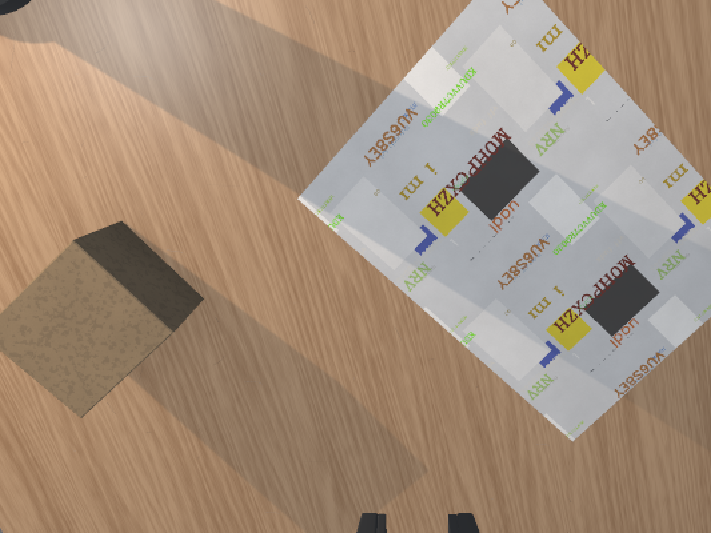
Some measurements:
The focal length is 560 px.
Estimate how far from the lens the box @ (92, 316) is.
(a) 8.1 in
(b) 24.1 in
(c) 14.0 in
(c) 14.0 in

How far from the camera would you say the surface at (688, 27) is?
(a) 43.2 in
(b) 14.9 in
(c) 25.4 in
(b) 14.9 in

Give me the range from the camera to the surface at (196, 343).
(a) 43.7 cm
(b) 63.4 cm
(a) 43.7 cm

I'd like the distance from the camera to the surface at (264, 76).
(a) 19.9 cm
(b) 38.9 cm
(b) 38.9 cm

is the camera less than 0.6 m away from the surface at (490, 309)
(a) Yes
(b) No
(a) Yes

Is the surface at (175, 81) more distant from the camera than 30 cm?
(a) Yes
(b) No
(a) Yes

